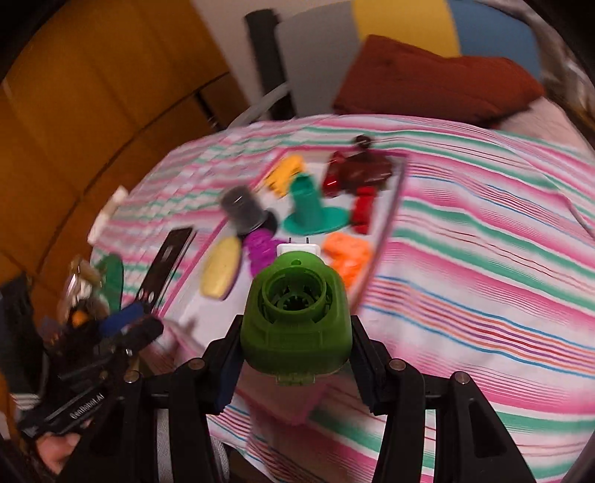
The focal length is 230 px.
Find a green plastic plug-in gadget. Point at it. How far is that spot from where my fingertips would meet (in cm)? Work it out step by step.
Where the fingertips would meet: pixel (297, 322), depth ≈ 12.9 cm
Green plastic plug-in gadget: pixel (298, 316), depth ≈ 8.8 cm
Ahead = object depth − fingertip depth = 8.8 − 12.9 = -4.1 cm
Right of the fingertips ≈ 0.0 cm
Down from the fingertips ≈ -1.4 cm
Total distance = √(ahead² + right² + down²) = √((-4.1)² + 0.0² + (-1.4)²) = 4.3 cm
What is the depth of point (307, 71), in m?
0.739
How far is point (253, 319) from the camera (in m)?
0.092
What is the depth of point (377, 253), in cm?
20.5
